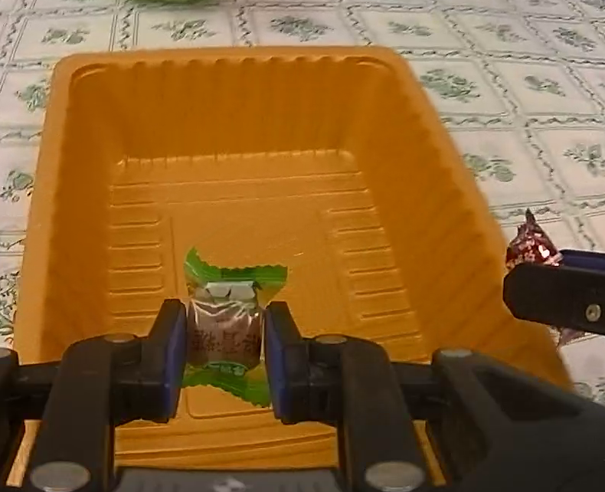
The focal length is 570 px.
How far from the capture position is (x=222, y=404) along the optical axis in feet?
0.85

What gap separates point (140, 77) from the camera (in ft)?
1.04

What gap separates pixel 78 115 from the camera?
0.30 m

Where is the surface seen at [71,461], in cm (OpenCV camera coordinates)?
(-2.8, 2.8, 6.4)

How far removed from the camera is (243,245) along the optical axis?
1.049 feet

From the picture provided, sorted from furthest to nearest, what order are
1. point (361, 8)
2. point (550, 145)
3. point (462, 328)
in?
point (361, 8) → point (550, 145) → point (462, 328)

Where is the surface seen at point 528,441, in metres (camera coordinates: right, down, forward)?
(0.031, 0.027, 0.070)

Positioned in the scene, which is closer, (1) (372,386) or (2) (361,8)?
(1) (372,386)

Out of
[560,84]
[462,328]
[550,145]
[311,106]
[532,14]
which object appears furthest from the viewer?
[532,14]

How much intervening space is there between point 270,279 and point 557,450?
0.322 ft

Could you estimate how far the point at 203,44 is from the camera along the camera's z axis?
1.435ft

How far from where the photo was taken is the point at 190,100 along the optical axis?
33.1 cm

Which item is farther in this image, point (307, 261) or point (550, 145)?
point (550, 145)

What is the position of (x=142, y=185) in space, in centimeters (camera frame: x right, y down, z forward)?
(-9.7, -3.6, 33.6)

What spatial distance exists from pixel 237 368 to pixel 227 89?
0.760 ft

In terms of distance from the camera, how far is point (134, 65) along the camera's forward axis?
31.1 centimetres

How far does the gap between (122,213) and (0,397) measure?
249mm

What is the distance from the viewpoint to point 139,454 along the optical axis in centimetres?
23.8

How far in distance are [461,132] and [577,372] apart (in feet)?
0.64

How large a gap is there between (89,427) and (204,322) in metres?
0.07

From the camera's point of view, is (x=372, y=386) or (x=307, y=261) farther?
(x=307, y=261)

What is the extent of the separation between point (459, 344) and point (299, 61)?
19.0 centimetres

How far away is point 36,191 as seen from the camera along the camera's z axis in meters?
0.24
